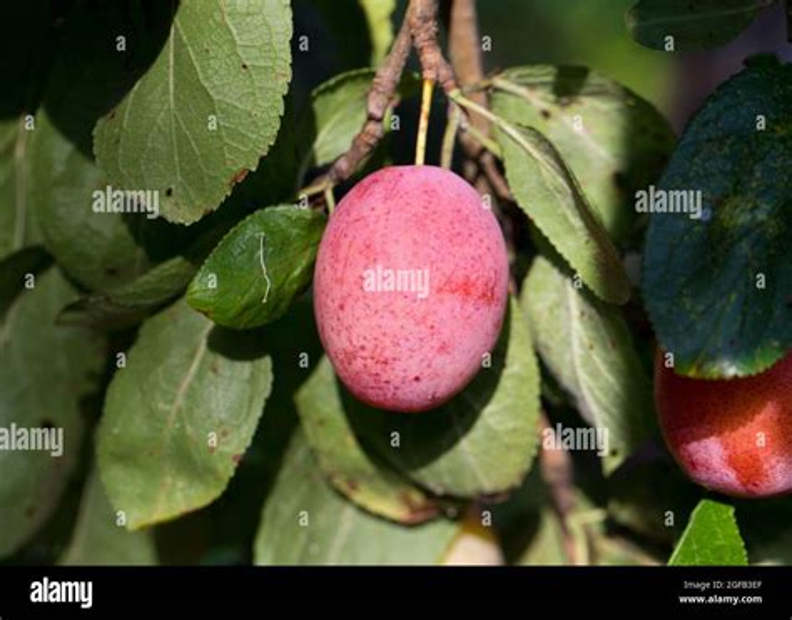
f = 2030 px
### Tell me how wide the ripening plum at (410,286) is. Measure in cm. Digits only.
3.5

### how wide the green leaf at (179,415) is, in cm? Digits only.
3.0

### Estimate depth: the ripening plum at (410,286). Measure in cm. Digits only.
36.1

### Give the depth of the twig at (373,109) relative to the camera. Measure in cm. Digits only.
38.3

